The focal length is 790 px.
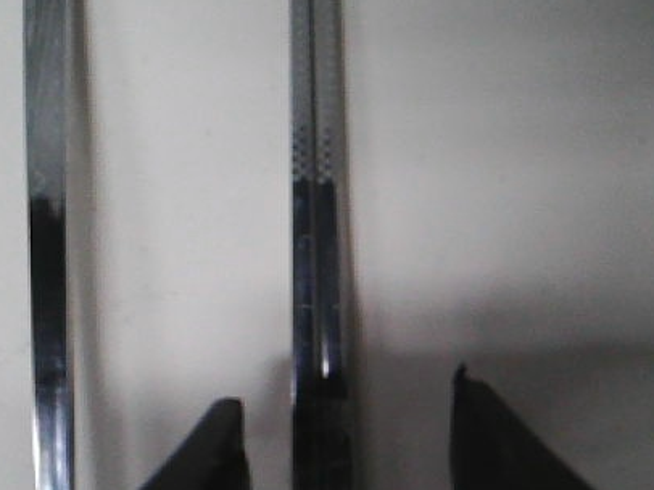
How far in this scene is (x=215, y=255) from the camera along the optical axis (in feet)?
0.451

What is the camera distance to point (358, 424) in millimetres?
133

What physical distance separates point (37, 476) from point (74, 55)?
0.244 feet

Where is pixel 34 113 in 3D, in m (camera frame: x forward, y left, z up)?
(0.141, 0.052, 0.023)

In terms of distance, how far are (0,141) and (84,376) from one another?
0.045m

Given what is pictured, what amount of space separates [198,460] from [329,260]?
0.154 feet

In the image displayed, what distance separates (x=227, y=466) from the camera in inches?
3.75

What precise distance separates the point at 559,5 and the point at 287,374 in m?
0.075

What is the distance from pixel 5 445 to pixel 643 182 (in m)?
0.118

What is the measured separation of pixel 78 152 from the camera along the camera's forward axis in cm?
14.3

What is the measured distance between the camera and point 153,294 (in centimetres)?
14.0

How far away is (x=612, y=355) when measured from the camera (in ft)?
0.407

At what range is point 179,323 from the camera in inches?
5.46

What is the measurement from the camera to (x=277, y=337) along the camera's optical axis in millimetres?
135

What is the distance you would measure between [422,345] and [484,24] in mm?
53

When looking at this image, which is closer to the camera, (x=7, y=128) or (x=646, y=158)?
(x=646, y=158)

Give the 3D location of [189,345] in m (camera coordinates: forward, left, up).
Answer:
(0.138, 0.024, -0.017)

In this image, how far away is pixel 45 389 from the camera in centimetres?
13.9

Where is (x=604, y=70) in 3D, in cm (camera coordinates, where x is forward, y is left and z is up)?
(12.5, -4.4, 2.8)
